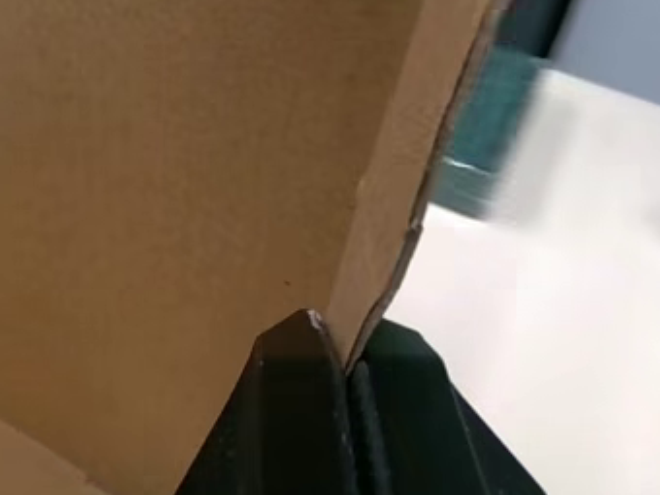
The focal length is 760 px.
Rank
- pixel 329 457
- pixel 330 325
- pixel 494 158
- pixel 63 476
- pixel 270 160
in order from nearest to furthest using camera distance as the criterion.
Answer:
1. pixel 329 457
2. pixel 330 325
3. pixel 270 160
4. pixel 63 476
5. pixel 494 158

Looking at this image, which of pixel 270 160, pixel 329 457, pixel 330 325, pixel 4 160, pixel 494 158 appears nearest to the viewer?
pixel 329 457

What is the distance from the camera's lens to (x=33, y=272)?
0.163m

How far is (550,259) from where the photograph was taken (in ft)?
1.310

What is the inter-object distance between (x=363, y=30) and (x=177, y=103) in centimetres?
3.6

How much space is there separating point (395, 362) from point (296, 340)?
0.012m

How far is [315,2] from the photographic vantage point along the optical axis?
0.319 feet

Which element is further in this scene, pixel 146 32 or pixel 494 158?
pixel 494 158

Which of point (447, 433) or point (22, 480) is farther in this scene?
point (22, 480)

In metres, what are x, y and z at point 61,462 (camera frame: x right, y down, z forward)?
(-0.077, 0.062, 0.212)

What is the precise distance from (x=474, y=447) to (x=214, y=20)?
0.068 m

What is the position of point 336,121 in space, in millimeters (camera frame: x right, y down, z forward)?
(1, -17, 106)

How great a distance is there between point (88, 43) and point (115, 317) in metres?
0.061

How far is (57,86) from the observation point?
5.02 inches

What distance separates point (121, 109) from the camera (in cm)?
12.4

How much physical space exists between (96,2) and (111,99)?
0.016 m

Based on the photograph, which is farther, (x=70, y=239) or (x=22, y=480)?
(x=22, y=480)

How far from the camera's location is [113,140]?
0.422ft

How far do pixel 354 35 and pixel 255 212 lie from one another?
37 millimetres

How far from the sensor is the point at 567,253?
40.6 centimetres

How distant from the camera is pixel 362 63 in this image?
99 mm

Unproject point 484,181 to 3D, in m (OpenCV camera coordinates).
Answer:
(0.082, -0.035, 0.415)

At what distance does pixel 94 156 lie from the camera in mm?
133
